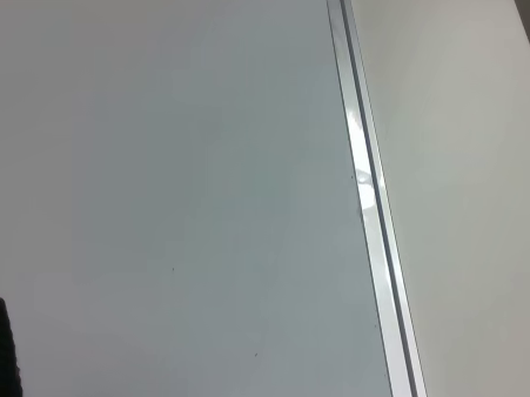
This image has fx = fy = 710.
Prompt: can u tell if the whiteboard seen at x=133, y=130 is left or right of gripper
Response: left

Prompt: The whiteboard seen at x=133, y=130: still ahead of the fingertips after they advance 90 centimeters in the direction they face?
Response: no

